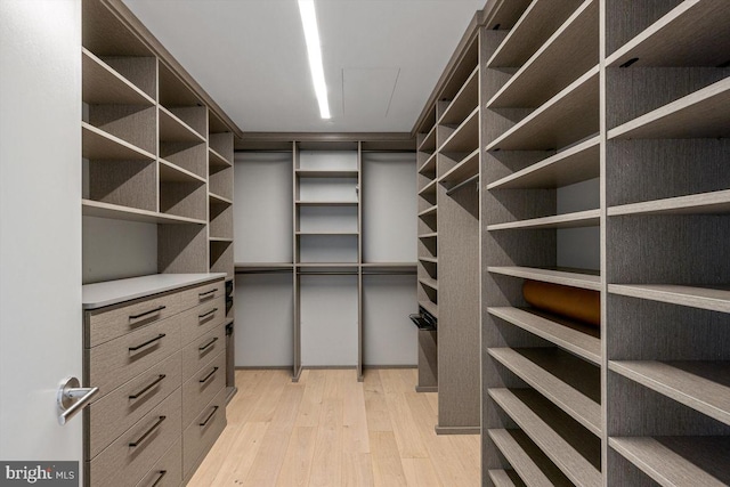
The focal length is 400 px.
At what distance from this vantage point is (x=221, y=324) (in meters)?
2.55

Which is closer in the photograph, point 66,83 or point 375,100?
point 66,83

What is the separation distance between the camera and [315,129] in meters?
3.44

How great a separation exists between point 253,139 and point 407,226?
162 centimetres

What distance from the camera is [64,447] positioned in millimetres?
731

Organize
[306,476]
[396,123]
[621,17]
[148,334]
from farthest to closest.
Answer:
[396,123] > [306,476] > [148,334] > [621,17]

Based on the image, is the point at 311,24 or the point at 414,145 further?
the point at 414,145

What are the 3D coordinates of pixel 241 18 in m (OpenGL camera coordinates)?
(-0.53, 0.97, -1.74)

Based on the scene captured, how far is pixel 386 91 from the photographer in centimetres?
261

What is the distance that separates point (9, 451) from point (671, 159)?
4.35ft

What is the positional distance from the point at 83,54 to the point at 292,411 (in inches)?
95.2

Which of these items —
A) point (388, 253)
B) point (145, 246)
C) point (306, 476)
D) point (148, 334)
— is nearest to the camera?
point (148, 334)

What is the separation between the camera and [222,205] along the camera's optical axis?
3.33m

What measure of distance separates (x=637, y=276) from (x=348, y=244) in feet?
10.0

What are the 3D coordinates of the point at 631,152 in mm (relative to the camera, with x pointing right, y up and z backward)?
(592, 203, -898)

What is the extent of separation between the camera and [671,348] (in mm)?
891

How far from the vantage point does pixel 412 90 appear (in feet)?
8.59

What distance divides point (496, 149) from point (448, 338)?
4.15 feet

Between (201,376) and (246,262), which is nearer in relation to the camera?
(201,376)

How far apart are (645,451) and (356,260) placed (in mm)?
3095

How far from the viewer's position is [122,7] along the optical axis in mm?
1646

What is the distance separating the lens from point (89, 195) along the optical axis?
2025 mm

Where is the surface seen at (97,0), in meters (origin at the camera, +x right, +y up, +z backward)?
(-1.01, 0.92, -1.53)
